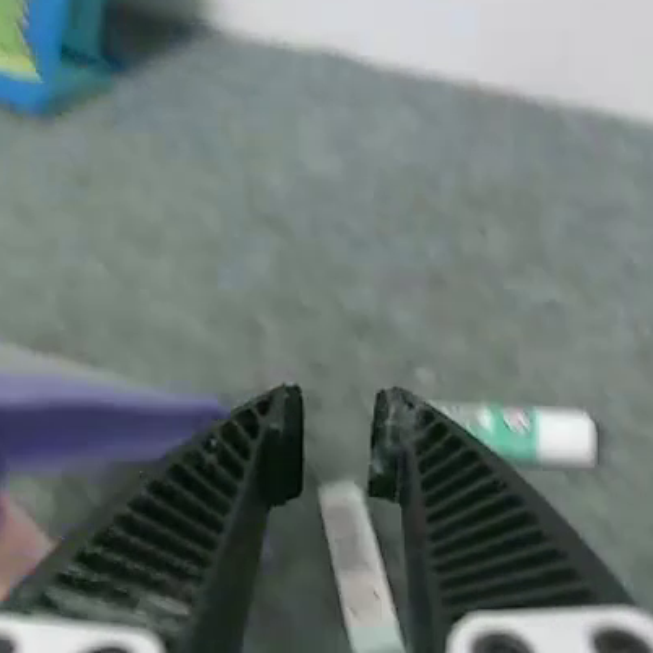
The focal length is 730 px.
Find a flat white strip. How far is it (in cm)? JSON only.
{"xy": [356, 574], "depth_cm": 25.0}
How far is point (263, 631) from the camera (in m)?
0.25
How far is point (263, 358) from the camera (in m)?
0.34
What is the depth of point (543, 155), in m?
0.43
